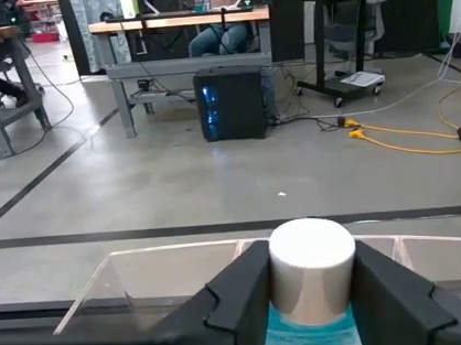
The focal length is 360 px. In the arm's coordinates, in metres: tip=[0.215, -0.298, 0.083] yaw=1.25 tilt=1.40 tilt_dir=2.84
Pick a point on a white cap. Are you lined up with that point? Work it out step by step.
White cap: at (311, 259)
Where the gripper would land if lowered vertically: (313, 257)
Gap right in the picture ≈ -0.001 m
Gap up in the picture ≈ -0.016 m
Picture right, in the arm's axes = (cos(yaw), sin(yaw)) = (cos(1.25), sin(1.25)) = (0.315, 0.949)
Picture up, in the arm's axes = (-sin(yaw), cos(yaw)) = (-0.949, 0.315)
Move = gap right × picture right + gap up × picture up = -0.001 × (0.315, 0.949) + (-0.016) × (-0.949, 0.315) = (0.015, -0.006) m
Target = tip + move = (0.215, -0.298) + (0.015, -0.006) = (0.230, -0.304) m
Length of the move = √(0.015² + (-0.006)²) = 0.016 m
Lined up (within 0.02 m)? 0.016 < 0.02, so yes
